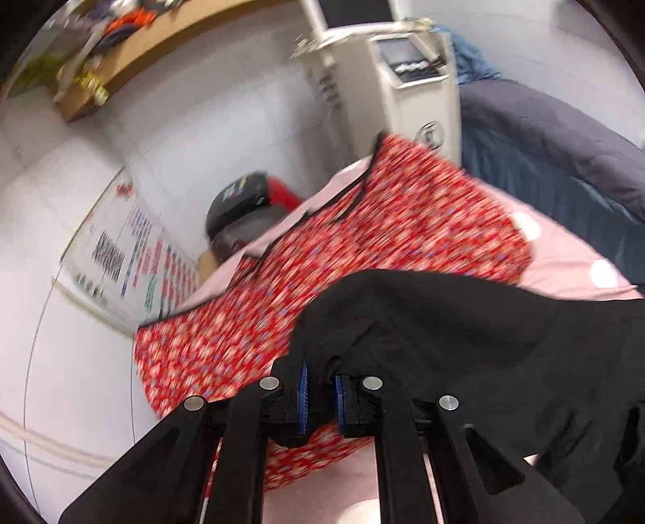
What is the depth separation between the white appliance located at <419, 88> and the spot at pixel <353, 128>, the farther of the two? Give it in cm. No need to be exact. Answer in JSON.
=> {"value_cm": 18}
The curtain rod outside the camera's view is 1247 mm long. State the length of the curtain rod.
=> 1247 mm
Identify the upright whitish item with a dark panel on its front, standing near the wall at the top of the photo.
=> It looks like a white household appliance with a control panel.
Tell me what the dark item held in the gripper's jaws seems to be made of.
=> It seems to be made of soft woven or knitted fabric.
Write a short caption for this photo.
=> Gripper handling clothes on a bed
